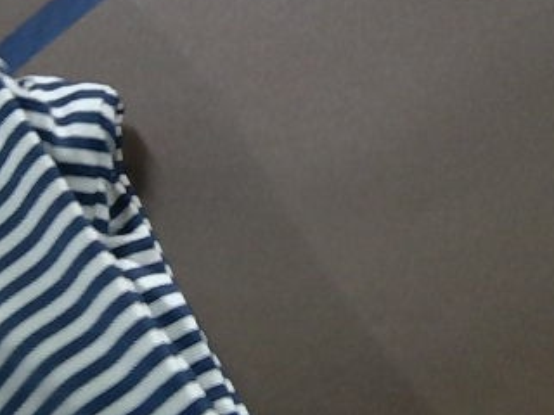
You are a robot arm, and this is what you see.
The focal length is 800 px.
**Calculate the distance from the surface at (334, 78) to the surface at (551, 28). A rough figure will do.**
50 mm

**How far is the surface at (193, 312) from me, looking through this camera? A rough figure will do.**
190 mm

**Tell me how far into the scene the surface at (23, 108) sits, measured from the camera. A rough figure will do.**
186 mm

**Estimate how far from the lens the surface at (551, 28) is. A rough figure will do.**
188 mm

